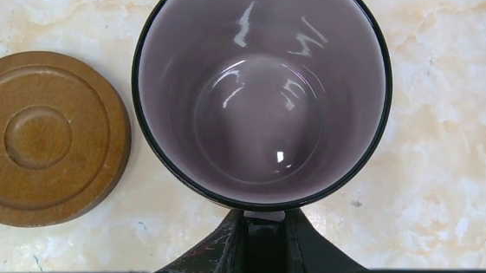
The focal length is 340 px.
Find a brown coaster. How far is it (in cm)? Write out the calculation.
Position in the image: (52, 138)
Opposite edges: (64, 55), (64, 221)
Size in pixels = 221 - 55 = 166 px
Physical size: about 10.3 cm
Depth = focal length * physical size / size in pixels = 340 * 10.3 / 166 = 21.1 cm
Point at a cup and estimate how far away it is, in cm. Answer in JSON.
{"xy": [261, 82], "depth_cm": 15.3}
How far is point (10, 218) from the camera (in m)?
0.200
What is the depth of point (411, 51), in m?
0.239
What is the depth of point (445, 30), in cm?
24.3
